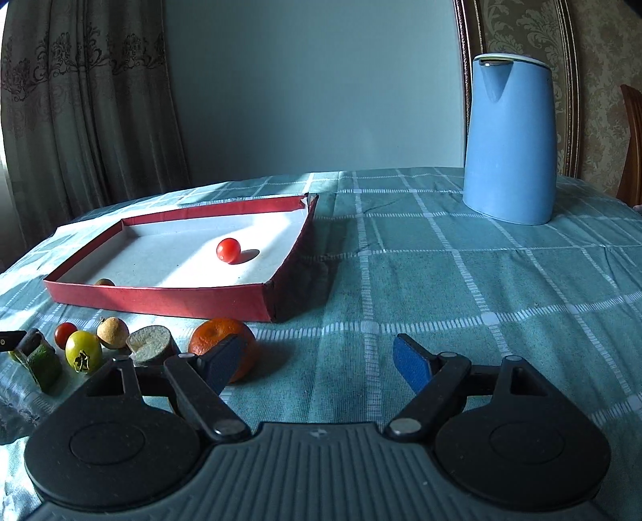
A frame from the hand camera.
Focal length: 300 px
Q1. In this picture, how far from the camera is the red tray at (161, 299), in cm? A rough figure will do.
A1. 22

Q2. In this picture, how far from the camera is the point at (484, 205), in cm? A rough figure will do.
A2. 36

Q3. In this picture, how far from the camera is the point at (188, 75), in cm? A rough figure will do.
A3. 106

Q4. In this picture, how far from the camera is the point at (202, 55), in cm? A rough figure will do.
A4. 100

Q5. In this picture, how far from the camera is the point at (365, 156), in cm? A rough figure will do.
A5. 103

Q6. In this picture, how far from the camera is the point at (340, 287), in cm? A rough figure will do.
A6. 25

